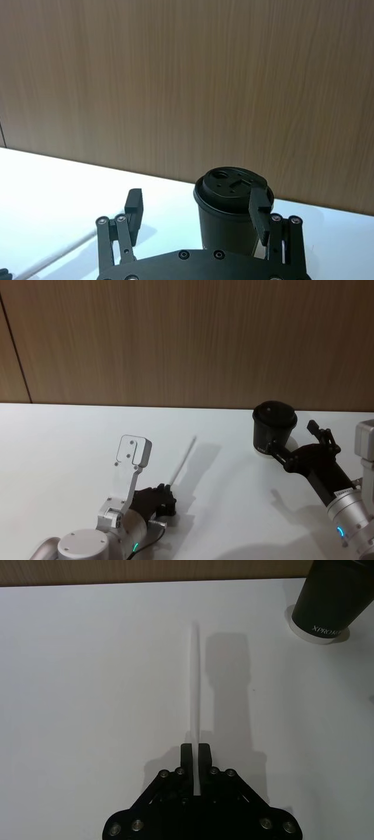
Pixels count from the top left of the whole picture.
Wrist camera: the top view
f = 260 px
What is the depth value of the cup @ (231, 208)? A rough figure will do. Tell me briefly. It's about 27 centimeters away.
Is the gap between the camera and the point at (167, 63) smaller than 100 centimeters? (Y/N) Y
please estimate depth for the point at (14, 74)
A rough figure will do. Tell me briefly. Depth: 53 centimeters.
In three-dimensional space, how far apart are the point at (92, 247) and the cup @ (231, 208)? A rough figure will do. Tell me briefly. approx 20 centimeters
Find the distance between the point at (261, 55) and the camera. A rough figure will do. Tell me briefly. Roughly 38 centimeters from the viewpoint.
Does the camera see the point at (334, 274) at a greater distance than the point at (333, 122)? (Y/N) N
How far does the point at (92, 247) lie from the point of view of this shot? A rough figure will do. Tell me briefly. Close to 34 centimeters.
